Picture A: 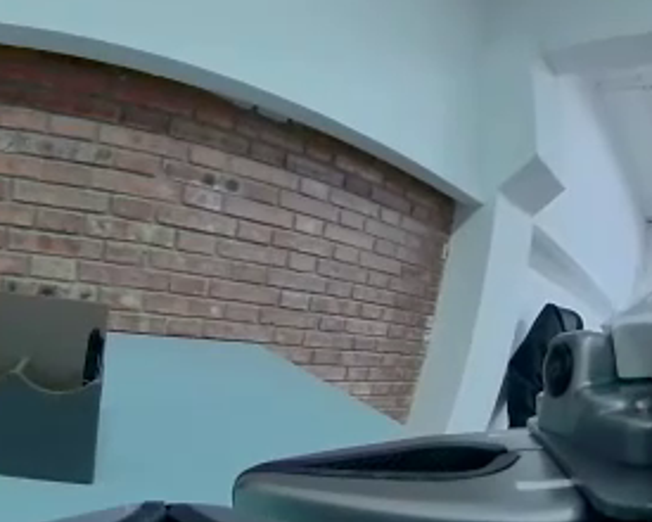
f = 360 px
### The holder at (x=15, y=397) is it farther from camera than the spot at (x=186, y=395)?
nope

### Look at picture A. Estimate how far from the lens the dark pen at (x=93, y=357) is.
0.236 metres

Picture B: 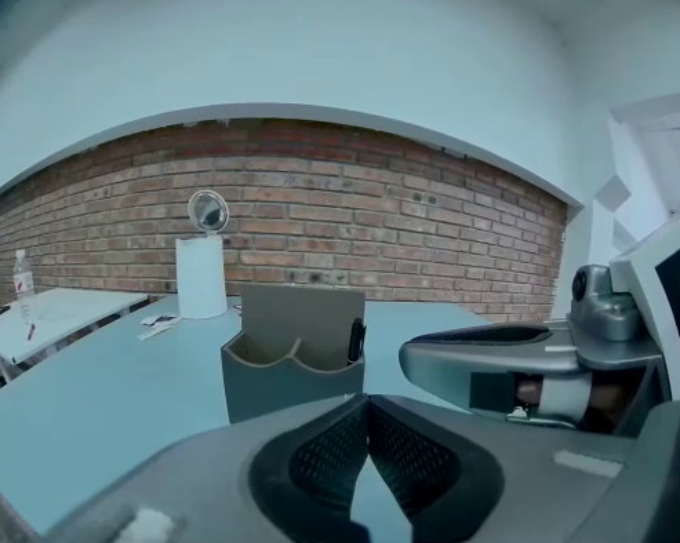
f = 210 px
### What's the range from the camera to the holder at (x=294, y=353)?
0.207 metres

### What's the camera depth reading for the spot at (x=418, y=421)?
0.065 metres

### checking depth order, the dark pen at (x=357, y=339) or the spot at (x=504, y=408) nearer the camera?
the spot at (x=504, y=408)

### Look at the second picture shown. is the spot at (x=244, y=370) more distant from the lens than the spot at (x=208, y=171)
nope

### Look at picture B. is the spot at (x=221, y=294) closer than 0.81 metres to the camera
yep

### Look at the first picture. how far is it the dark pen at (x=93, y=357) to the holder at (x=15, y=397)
0.077 metres

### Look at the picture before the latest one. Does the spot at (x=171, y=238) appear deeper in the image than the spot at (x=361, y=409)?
yep

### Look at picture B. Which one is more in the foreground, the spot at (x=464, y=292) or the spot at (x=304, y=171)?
the spot at (x=304, y=171)

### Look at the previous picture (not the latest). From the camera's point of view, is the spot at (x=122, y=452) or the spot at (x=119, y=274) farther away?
the spot at (x=119, y=274)

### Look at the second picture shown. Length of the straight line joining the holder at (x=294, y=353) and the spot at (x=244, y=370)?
0.056 metres

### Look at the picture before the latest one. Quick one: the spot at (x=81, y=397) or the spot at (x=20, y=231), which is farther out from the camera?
the spot at (x=20, y=231)

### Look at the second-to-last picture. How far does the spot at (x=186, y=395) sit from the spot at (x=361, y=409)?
0.338 metres

